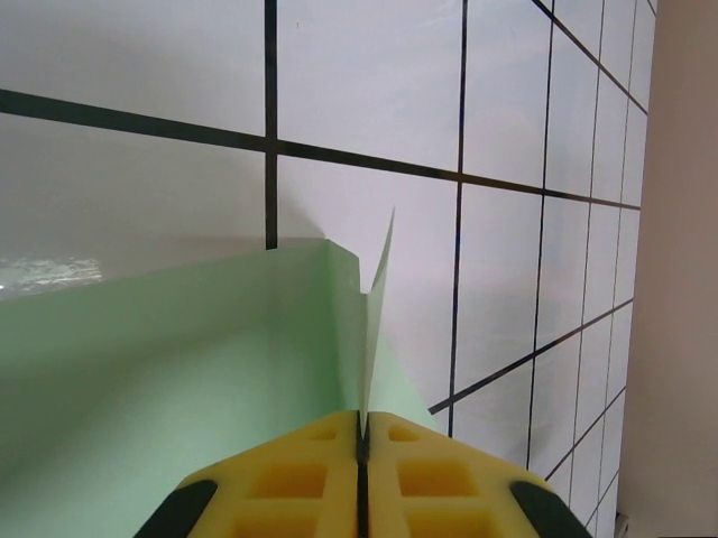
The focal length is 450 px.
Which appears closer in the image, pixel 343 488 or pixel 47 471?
pixel 343 488

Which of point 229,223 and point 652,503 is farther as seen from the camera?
point 652,503

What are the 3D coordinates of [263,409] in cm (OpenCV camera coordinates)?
(-2.6, 3.8, 12.3)

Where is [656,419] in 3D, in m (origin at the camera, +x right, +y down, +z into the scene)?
(0.382, 0.189, 0.559)

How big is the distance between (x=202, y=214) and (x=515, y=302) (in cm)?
19.2

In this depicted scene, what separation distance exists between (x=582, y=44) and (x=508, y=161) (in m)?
0.143

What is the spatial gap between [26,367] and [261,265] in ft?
0.183

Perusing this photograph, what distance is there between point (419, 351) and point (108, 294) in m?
0.120

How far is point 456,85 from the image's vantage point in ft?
0.602

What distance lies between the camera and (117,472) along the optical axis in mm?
95

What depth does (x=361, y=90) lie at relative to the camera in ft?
0.466

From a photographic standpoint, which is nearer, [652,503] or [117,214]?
[117,214]

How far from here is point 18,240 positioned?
80 millimetres

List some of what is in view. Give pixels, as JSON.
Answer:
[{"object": "green paper", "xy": [376, 293]}]

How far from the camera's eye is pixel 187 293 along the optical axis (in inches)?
4.11

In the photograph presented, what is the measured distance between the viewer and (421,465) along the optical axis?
0.228 feet

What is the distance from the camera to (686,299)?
0.528 metres

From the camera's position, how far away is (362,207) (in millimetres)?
147
